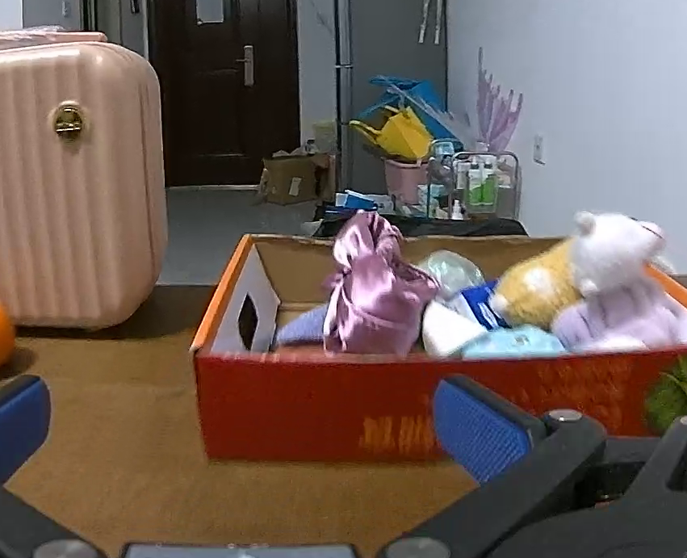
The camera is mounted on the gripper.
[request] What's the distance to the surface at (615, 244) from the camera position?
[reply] 34.6cm
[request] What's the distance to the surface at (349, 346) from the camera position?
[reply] 35.7cm
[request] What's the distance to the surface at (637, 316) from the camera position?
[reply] 35.4cm
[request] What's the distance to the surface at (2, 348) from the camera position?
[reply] 39.6cm
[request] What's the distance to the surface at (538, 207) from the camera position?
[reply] 188.0cm
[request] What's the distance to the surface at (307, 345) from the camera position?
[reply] 40.1cm
